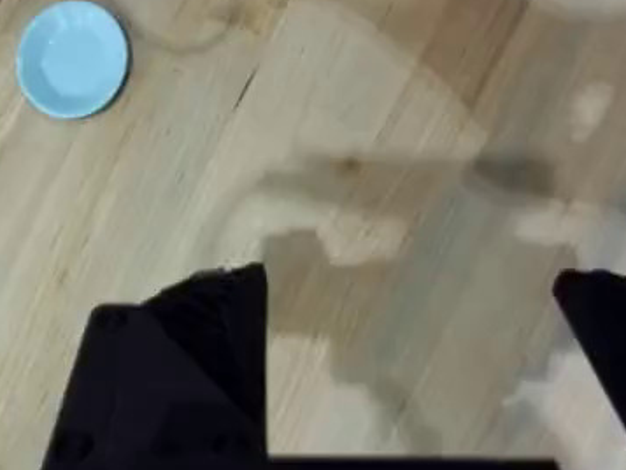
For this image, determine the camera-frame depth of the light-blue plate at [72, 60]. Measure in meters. 0.42 meters
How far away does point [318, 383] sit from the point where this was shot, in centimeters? 40 centimeters
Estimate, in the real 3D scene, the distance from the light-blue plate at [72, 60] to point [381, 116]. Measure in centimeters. 21 centimeters
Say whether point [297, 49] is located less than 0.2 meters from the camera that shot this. no
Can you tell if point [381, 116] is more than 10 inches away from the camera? yes
